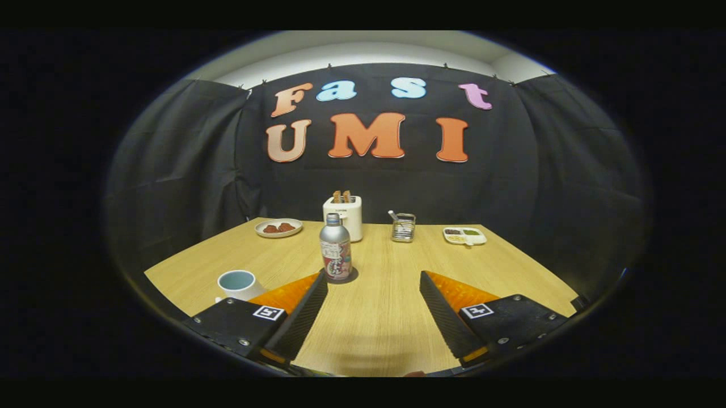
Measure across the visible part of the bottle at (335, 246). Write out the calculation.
Physical span ~ 6.2 cm
Edge pixels: (320, 247), (350, 246)
Span in the image = sqrt((350 - 320)**2 + (247 - 246)**2) = 30 px
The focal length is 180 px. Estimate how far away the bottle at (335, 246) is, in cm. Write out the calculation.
Distance = focal length * physical span / span in the image = 180 * 6.2 / 30 = 37.2 cm
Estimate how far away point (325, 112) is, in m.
0.797
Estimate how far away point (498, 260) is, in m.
0.421
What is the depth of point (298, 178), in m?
0.917
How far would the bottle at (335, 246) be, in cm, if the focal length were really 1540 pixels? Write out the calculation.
Distance = focal length * physical span / span in the image = 1540 * 6.2 / 30 = 318.3 cm
